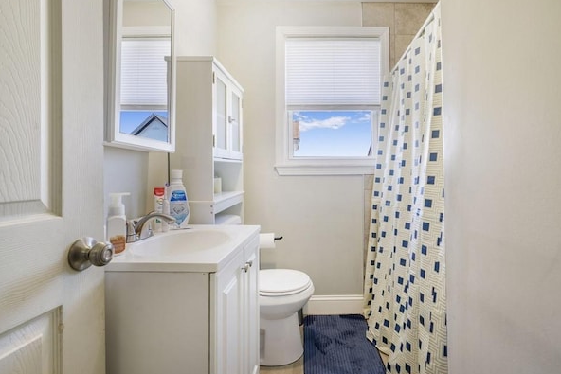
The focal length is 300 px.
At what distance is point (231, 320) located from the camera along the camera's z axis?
999 millimetres

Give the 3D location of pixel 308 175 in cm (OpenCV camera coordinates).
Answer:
(22, -9, 236)

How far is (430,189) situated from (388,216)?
26.9 inches

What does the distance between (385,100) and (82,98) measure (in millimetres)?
2073

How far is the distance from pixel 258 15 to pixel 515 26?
2.16 metres

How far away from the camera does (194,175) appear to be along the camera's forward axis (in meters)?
1.55

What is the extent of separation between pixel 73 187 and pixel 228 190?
5.24ft

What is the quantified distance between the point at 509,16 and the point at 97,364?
1088 millimetres

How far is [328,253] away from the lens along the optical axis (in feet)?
7.73

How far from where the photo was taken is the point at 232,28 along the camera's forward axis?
2.36 m

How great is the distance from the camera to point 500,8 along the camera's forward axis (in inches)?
23.3

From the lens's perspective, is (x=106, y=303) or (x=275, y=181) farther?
(x=275, y=181)

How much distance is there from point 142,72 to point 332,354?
1802mm

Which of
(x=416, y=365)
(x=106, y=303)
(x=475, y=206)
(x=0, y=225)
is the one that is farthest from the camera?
(x=416, y=365)

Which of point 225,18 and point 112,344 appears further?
point 225,18

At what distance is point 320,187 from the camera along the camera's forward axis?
2.37 metres

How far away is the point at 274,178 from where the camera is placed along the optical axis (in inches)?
93.3

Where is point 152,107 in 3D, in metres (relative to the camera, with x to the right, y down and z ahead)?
(-0.52, -0.32, 1.25)

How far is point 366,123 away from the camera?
245 centimetres

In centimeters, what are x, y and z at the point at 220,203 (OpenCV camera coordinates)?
(-32, 9, 165)

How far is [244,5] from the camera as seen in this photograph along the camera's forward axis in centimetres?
234

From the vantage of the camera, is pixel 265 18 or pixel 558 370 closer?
pixel 558 370

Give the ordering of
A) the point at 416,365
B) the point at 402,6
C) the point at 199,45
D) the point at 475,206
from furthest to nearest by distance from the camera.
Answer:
the point at 402,6 > the point at 199,45 > the point at 416,365 > the point at 475,206
